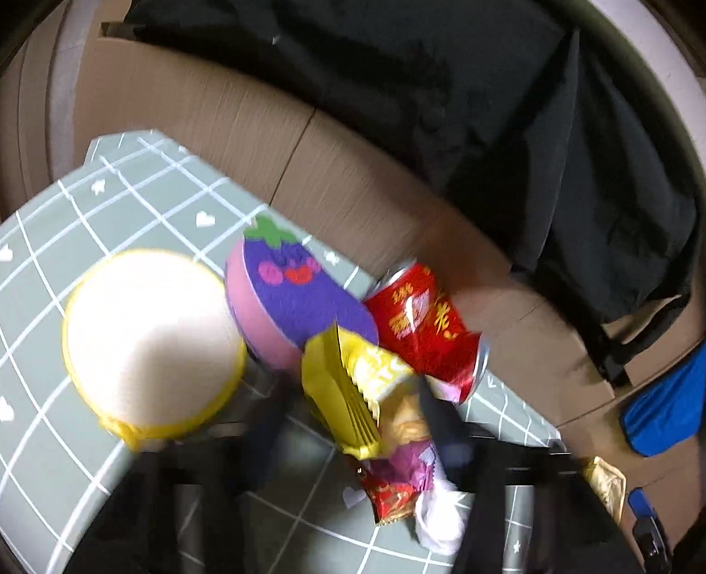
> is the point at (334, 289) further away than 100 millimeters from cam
yes
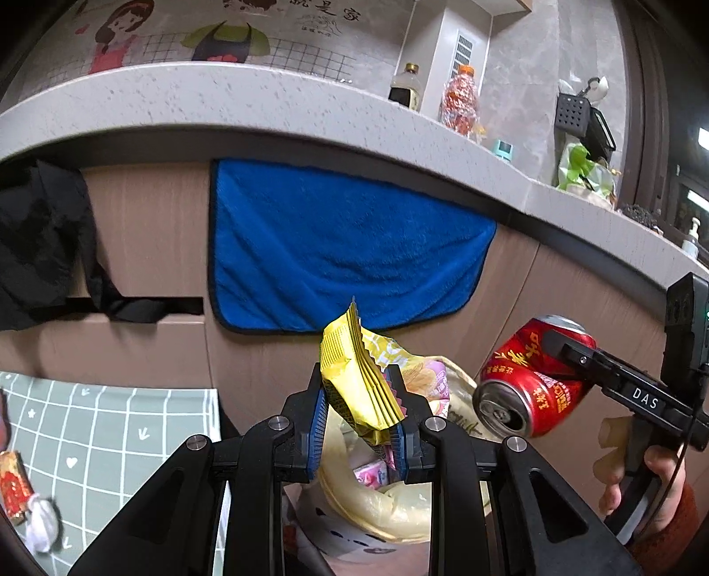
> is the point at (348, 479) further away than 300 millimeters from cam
no
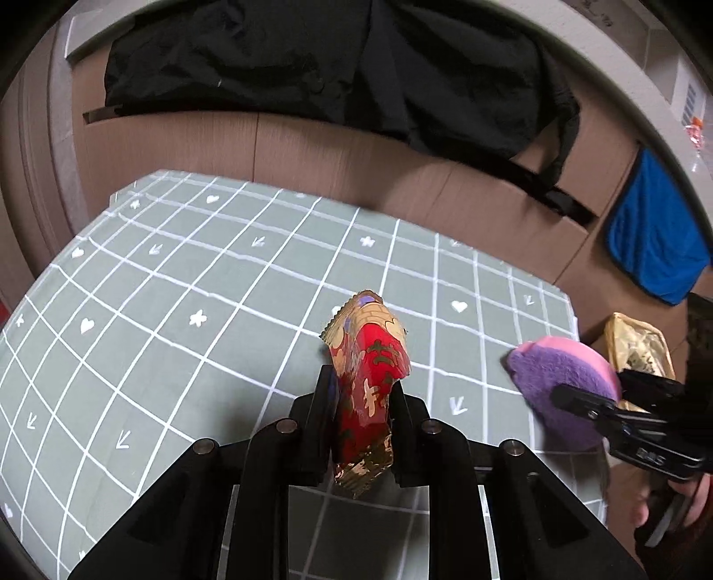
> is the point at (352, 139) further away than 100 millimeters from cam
yes
